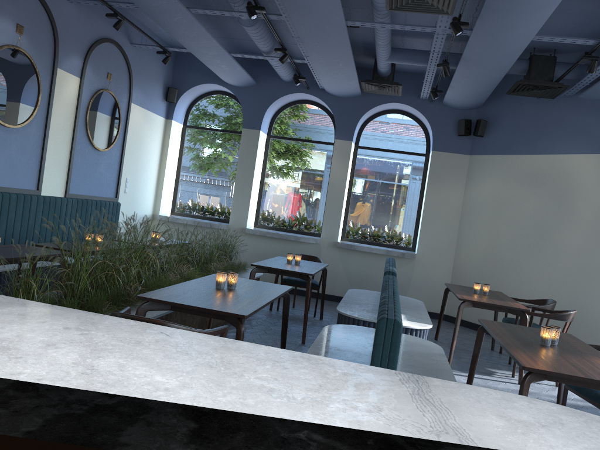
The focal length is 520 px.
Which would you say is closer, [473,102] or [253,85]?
[473,102]

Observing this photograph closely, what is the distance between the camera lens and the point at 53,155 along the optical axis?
20.8 feet

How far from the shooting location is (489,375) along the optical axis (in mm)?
5367

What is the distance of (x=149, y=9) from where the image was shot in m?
5.79

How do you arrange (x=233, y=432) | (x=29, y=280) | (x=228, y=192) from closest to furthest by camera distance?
(x=233, y=432) < (x=29, y=280) < (x=228, y=192)

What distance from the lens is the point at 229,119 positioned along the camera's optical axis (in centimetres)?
950

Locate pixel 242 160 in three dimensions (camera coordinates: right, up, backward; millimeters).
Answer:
(-994, 1105, -8947)

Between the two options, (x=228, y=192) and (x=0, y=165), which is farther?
(x=228, y=192)

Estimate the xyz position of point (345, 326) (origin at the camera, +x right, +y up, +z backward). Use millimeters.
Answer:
(401, -898, -4591)

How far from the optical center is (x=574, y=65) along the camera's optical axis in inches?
229

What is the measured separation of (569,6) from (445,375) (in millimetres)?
4198

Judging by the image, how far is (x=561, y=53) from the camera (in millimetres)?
6685

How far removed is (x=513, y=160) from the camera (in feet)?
25.1

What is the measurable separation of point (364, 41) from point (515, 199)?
3158mm

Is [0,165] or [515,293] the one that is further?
[515,293]

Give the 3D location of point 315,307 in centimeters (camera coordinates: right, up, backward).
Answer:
(21, -113, -710)

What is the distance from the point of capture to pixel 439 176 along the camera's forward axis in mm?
8378

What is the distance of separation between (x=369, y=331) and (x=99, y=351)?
12.4 feet

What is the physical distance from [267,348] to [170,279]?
3.93 metres

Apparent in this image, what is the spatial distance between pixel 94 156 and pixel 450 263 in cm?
561

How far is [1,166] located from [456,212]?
6356 mm

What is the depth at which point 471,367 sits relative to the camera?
164 inches

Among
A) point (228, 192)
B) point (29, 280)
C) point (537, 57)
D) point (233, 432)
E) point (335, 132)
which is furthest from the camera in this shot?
point (228, 192)
